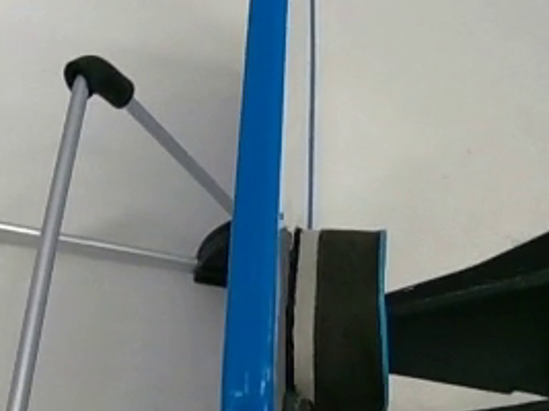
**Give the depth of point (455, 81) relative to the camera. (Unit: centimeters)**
about 47.3 centimeters

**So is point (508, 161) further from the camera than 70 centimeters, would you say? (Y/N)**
N

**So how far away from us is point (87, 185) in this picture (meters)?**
about 0.359 meters

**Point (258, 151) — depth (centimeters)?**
about 11.1 centimeters

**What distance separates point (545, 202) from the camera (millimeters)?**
about 436 millimeters

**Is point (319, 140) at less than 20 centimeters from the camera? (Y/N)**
N

